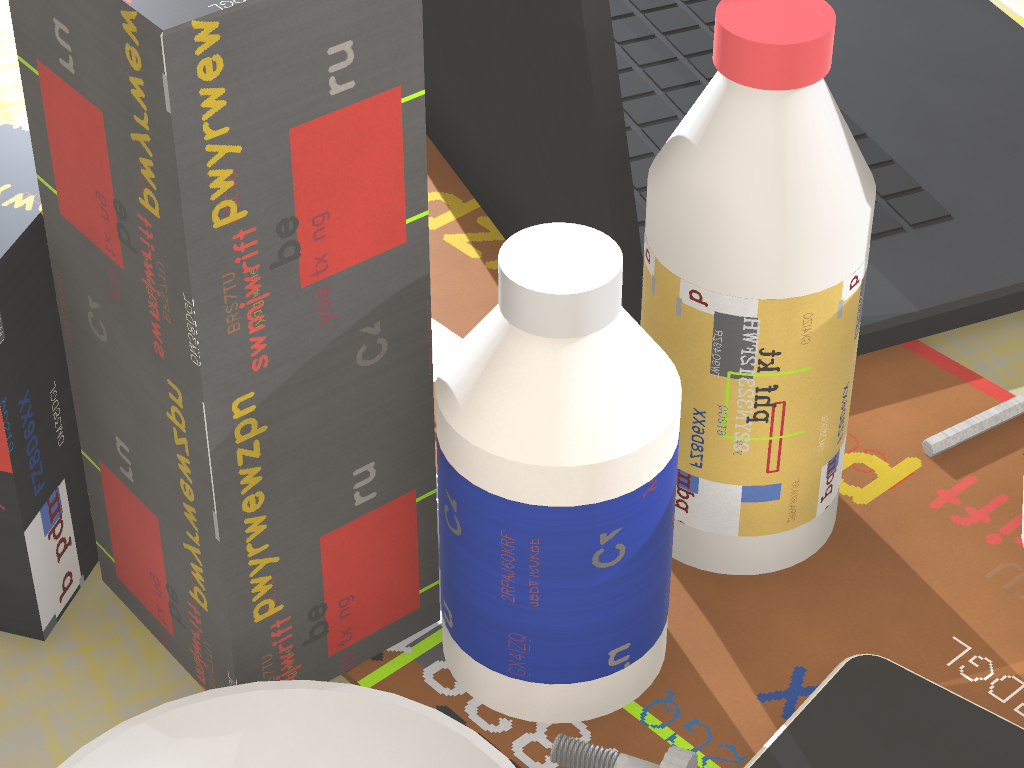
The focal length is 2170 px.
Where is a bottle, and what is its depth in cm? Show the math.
Pixel: (557, 487)
Opposite edges: (437, 473), (676, 473)
Span in pixels = 676 - 437 = 239 px
Real span ≈ 6.0 cm
Depth = focal length × real span / span in pixels = 2170 × 6.0 / 239 = 54.5 cm
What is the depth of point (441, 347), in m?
0.704
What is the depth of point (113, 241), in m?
0.509
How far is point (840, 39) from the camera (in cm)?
83.8
